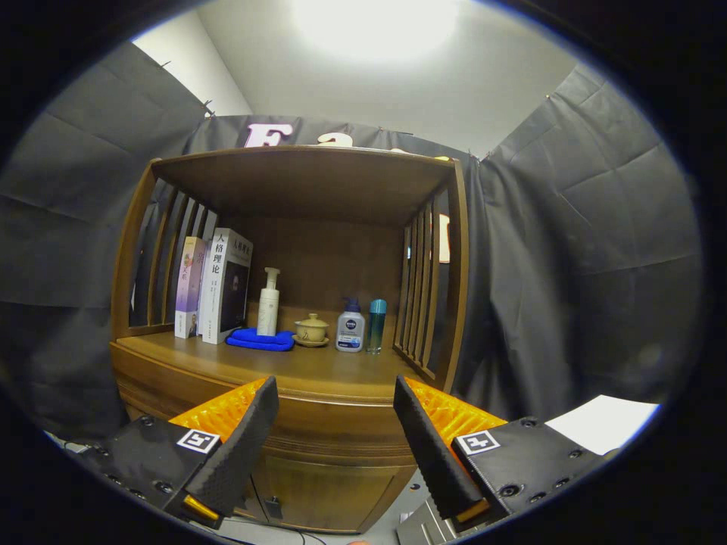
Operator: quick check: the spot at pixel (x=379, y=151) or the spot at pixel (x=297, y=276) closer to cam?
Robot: the spot at pixel (x=379, y=151)
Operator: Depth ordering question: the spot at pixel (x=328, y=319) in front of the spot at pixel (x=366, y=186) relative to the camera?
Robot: no
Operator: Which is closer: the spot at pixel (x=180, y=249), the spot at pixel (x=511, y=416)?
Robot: the spot at pixel (x=180, y=249)
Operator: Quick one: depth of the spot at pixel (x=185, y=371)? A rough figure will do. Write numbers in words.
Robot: twenty-five centimetres
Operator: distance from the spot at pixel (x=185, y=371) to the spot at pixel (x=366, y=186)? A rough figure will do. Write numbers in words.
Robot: forty-eight centimetres
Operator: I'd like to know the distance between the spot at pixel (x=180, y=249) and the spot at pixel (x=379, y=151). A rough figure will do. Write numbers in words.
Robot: fifty centimetres
